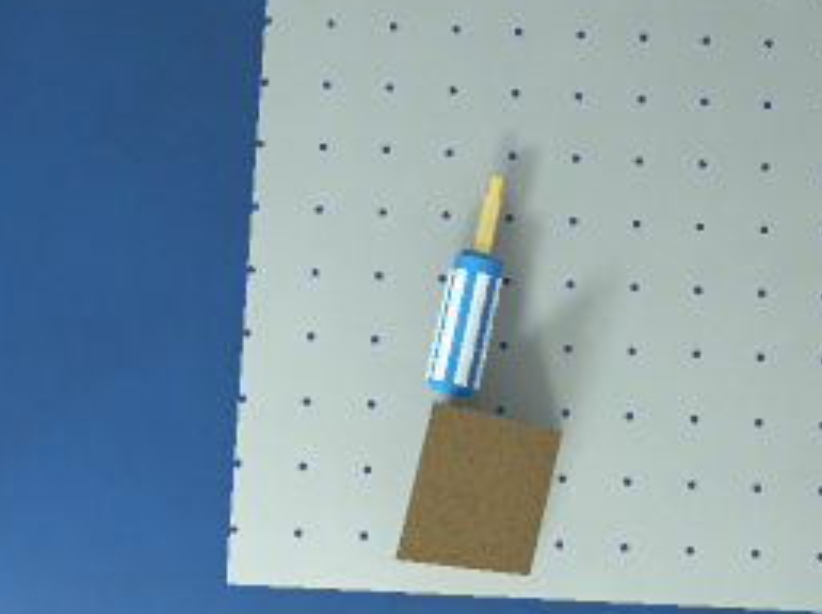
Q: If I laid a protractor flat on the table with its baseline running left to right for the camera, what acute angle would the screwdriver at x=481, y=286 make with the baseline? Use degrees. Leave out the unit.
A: 77
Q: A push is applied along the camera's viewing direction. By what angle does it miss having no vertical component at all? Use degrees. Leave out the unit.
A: 84
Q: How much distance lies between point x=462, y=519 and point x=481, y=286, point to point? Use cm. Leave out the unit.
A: 10.9
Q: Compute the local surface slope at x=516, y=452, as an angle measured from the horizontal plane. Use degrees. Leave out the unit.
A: 50
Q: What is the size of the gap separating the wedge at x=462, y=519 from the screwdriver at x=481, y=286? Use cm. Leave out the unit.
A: 0.5
